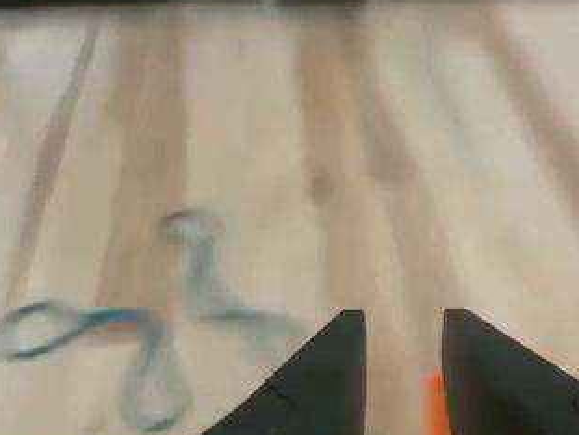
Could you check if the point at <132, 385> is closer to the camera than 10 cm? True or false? false
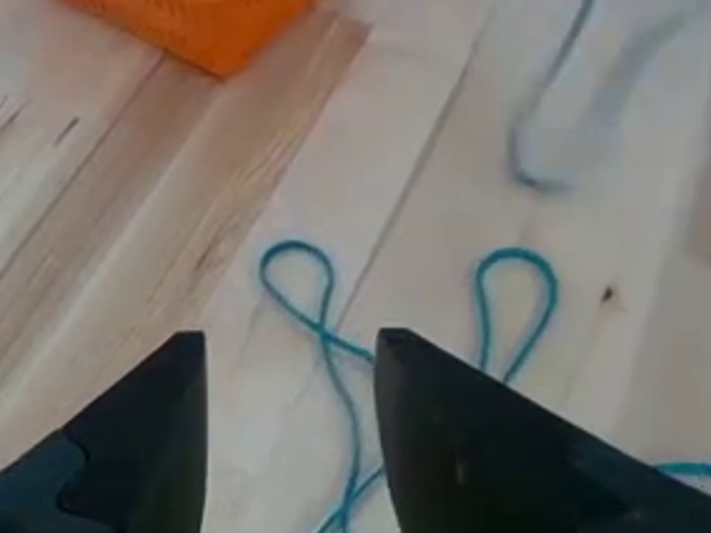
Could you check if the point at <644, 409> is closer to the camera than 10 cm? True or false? false
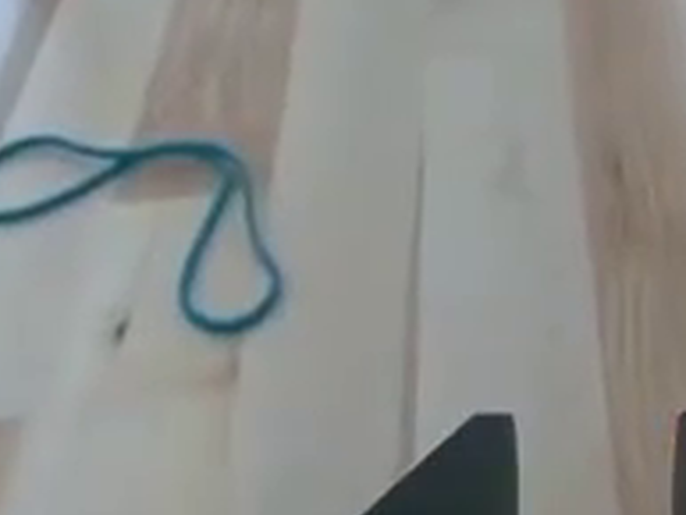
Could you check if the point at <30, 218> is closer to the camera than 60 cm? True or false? true
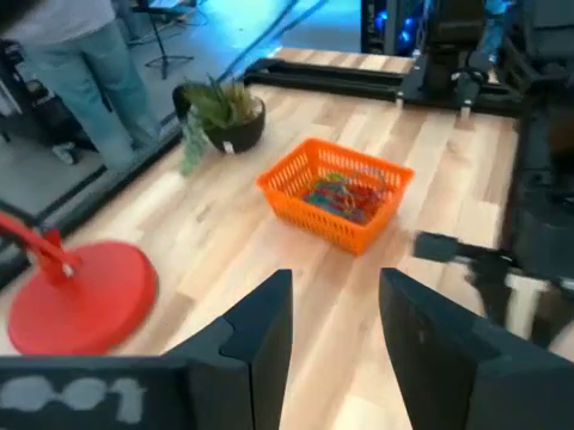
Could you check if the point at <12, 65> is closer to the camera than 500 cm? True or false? true
